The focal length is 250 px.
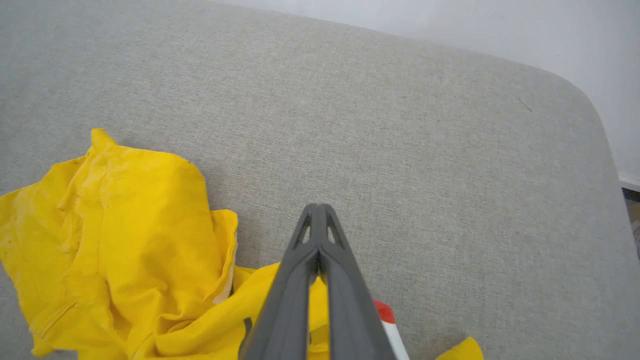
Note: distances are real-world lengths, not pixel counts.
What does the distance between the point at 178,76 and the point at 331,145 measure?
18.1 cm

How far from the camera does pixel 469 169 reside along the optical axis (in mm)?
227

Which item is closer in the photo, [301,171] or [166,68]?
[301,171]

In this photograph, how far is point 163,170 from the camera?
6.84 inches

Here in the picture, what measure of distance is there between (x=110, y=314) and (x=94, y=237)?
5.8 cm

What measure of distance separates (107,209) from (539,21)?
0.572 meters

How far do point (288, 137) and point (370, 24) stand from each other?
0.333m

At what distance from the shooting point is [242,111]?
23.9 cm

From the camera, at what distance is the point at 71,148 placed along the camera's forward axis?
0.215 metres

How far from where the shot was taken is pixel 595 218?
0.221 metres

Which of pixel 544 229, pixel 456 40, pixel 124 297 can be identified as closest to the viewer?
pixel 124 297

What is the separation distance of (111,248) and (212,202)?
72mm

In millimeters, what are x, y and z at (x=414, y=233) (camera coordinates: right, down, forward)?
(76, 29, 199)

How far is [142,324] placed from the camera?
14.1 centimetres

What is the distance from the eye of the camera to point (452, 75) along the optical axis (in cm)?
28.4

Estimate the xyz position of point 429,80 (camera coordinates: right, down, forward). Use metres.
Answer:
(0.123, -0.131, 0.275)

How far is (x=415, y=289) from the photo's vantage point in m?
0.183

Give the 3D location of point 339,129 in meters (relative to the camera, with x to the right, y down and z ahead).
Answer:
(0.018, -0.065, 0.236)

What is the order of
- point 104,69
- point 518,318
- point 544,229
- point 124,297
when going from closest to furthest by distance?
point 124,297
point 518,318
point 544,229
point 104,69

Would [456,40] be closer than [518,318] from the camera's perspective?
No

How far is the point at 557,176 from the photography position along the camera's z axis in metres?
0.235

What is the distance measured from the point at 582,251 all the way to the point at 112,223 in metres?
0.375
